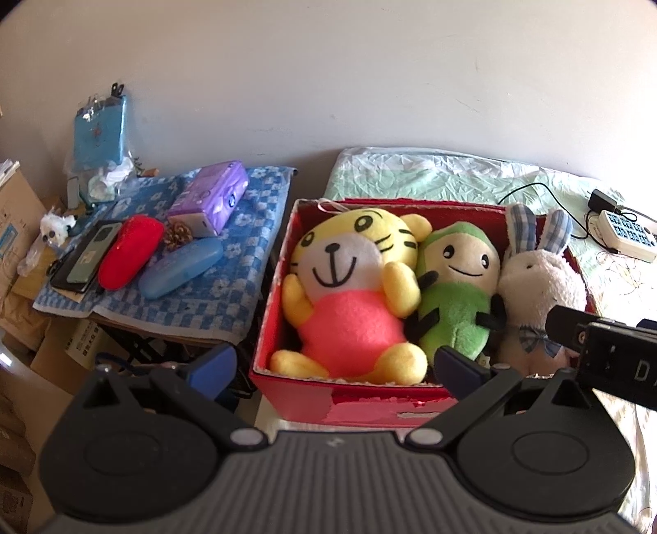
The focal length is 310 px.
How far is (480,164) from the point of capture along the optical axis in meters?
0.577

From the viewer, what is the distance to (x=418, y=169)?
57.3 centimetres

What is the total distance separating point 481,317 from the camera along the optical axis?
0.684ft

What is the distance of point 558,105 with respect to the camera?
46.4 centimetres

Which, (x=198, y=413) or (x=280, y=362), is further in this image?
(x=280, y=362)

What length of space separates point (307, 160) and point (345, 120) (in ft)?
0.457

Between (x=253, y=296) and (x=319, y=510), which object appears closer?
(x=319, y=510)

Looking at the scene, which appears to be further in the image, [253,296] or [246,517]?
[253,296]

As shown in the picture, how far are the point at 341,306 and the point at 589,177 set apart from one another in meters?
0.782

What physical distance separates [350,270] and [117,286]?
0.408 meters

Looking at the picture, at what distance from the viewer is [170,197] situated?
0.607 m

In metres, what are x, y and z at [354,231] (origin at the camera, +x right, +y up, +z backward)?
(0.014, 0.036, -0.252)

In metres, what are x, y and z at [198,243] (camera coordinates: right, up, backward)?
(-0.218, 0.048, -0.442)

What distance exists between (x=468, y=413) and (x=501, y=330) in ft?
0.622

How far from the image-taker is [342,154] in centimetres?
63.3

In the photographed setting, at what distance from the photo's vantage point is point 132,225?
442 mm

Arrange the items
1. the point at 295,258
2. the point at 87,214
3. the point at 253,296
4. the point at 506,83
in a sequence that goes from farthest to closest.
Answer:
the point at 87,214 → the point at 506,83 → the point at 253,296 → the point at 295,258

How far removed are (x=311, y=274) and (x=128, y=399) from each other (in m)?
0.194

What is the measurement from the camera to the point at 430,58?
46.9 cm

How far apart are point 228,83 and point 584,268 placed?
0.794 meters

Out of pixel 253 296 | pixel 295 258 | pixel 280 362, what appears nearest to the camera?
pixel 280 362

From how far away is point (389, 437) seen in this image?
6.0cm

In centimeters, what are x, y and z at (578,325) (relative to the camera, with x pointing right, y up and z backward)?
(10.7, -2.3, -10.3)
